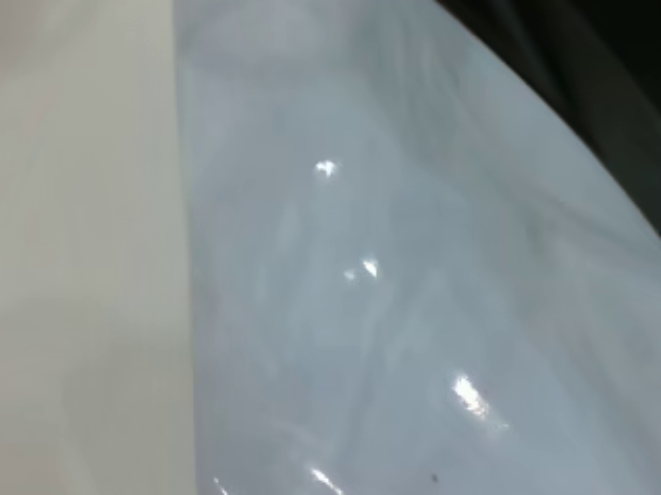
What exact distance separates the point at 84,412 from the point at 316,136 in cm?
9.9

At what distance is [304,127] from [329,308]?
4.6cm

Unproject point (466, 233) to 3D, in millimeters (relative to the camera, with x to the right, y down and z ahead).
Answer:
(30, -3, 282)

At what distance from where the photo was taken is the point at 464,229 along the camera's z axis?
283mm

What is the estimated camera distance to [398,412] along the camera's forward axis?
28.4 centimetres

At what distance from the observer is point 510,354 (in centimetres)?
27.1

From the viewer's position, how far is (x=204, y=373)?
0.317 meters

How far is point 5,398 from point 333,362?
10.9 cm

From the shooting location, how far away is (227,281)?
0.317 m

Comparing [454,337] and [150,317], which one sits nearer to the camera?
[454,337]

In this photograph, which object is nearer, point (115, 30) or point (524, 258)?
point (524, 258)

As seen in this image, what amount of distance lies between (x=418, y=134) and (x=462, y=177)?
1.6cm

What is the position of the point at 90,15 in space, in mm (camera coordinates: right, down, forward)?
(-66, -64, 360)

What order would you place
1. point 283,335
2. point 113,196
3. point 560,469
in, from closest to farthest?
point 560,469 < point 283,335 < point 113,196

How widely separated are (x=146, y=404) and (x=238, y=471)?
38 millimetres

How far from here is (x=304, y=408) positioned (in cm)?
29.8

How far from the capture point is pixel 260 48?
0.323 m

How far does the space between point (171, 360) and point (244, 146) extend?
2.29 inches

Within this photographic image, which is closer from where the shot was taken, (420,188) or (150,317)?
(420,188)

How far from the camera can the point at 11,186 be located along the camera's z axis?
36.6 centimetres

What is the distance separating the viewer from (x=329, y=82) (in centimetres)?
30.9

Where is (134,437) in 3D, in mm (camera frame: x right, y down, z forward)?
(-50, 49, 332)

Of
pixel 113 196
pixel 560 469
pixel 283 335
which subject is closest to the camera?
pixel 560 469
